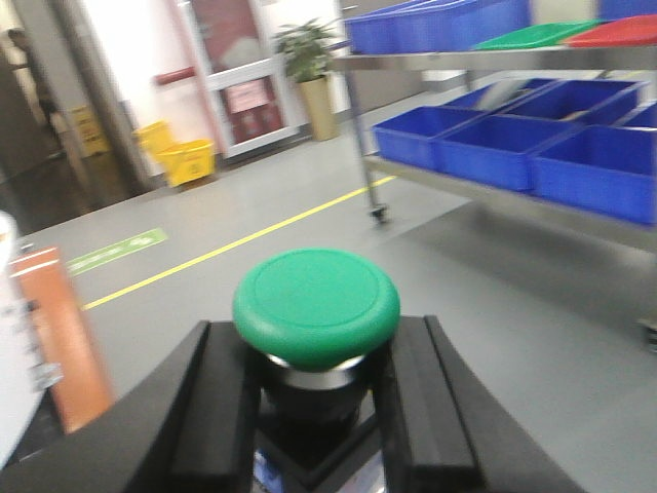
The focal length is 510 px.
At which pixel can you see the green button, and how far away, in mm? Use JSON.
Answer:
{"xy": [315, 298], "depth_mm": 100}

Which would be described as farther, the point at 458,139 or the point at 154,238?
the point at 154,238

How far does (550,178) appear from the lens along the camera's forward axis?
1.641 metres

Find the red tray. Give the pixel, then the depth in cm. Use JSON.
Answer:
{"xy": [623, 29], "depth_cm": 137.5}

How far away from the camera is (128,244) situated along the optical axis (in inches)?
129.35

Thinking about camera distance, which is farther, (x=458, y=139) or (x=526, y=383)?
(x=458, y=139)

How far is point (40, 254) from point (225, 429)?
3.570ft

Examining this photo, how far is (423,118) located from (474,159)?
2.404 ft

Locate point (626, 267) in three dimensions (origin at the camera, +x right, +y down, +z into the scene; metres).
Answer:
(1.155, 0.154, 1.908)

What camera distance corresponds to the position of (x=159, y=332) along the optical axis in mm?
2244

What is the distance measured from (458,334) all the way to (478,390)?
1801 mm

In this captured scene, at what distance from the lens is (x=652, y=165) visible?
164.4cm

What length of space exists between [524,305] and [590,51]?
91.6 cm

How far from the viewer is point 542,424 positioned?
138.5 cm

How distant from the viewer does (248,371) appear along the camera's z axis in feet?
0.316

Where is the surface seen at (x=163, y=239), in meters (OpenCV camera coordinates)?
(-0.969, 0.088, 3.232)

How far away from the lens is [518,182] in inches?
69.23

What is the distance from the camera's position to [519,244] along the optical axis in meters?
2.227

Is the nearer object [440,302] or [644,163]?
[644,163]

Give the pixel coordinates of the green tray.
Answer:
(534,35)
